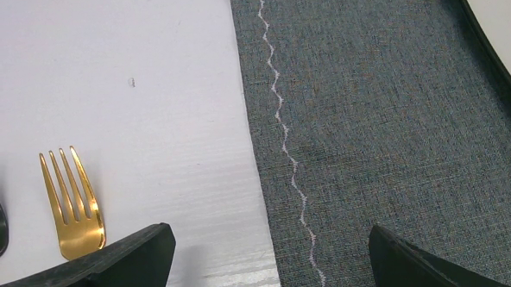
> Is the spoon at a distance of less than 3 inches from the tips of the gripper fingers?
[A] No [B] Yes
[A]
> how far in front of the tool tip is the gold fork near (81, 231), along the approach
0.5 inches
